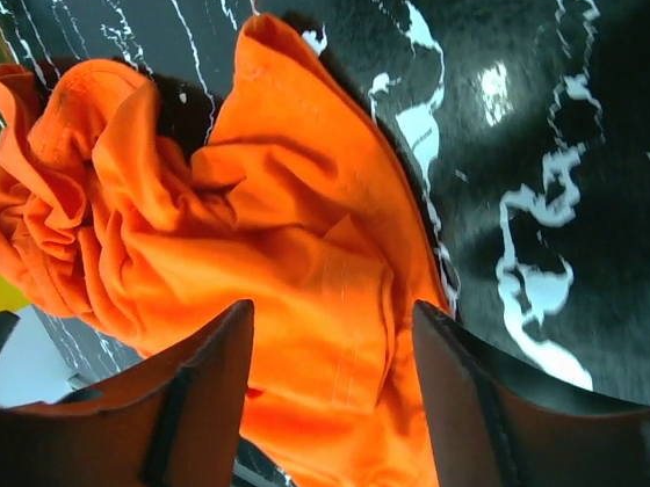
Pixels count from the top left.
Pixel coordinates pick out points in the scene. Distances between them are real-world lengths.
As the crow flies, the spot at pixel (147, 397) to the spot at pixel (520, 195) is 10.9 centimeters.
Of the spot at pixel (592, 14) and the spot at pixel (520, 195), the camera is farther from the spot at pixel (520, 195).
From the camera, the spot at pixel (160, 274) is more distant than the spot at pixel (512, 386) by 12.9 centimeters.
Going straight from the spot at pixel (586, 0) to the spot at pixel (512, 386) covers 8.6 centimeters.
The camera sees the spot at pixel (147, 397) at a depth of 7.4 centimeters.
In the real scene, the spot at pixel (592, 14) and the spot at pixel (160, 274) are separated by 18.4 centimeters, point to point.
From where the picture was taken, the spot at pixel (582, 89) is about 10.8 centimeters away.
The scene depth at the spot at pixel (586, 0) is 10.0 centimeters.
